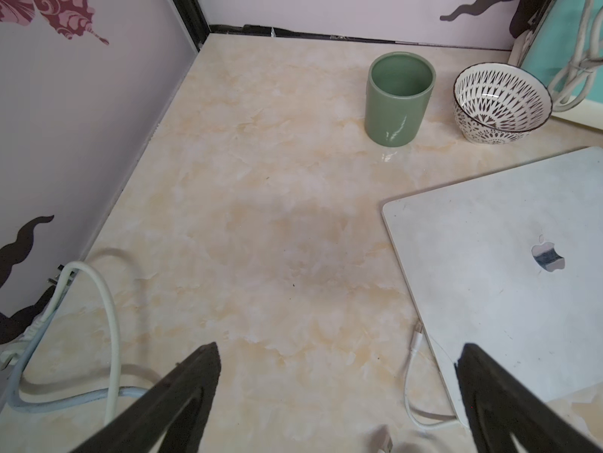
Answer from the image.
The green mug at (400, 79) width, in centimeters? approximately 7.4 centimeters
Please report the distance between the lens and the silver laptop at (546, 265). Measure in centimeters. approximately 26.5 centimeters
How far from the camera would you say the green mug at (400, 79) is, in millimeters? approximately 337 millimeters
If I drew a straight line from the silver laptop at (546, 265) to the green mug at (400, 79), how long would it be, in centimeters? approximately 26.6 centimeters
